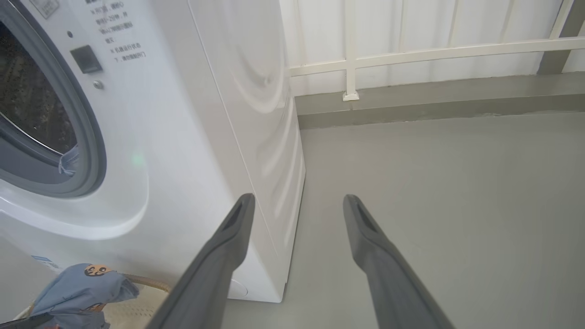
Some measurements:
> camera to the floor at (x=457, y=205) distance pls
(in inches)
It's 19.6 in away.
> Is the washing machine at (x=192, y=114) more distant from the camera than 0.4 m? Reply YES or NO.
NO
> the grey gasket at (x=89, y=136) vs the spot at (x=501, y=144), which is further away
The spot at (x=501, y=144) is the farther one.
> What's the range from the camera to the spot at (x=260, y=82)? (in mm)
305 mm.
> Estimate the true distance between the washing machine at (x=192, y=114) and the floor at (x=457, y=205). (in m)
About 0.577 m apart.
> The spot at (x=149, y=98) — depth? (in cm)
18.1 cm or so.
